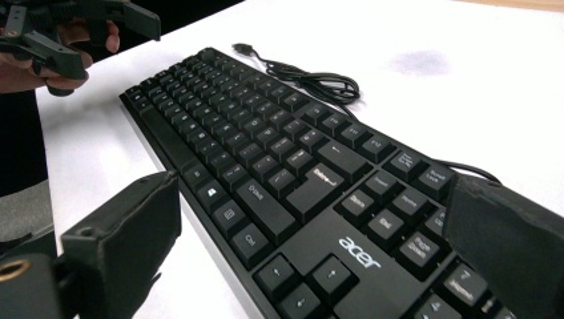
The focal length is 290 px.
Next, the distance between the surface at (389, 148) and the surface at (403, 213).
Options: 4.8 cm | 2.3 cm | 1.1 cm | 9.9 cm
4.8 cm
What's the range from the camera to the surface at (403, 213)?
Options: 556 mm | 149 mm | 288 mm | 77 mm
149 mm
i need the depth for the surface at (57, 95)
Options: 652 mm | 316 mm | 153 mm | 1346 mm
316 mm
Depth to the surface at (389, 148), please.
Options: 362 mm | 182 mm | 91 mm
182 mm
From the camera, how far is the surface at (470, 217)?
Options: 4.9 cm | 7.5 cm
7.5 cm
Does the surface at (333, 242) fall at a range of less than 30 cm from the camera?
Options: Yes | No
Yes
